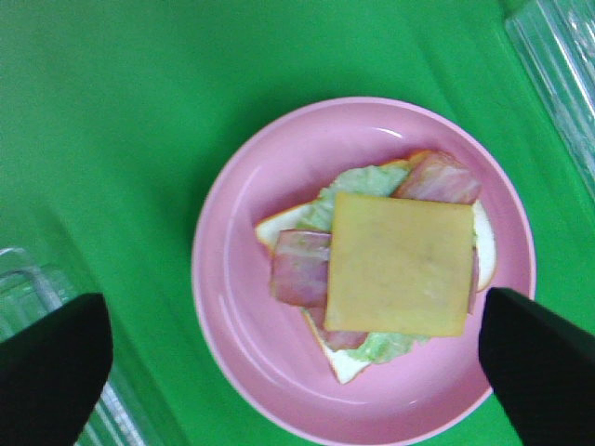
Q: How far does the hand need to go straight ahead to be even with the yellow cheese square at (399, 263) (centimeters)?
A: 13.9 centimeters.
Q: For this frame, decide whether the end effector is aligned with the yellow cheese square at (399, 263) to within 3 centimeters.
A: No.
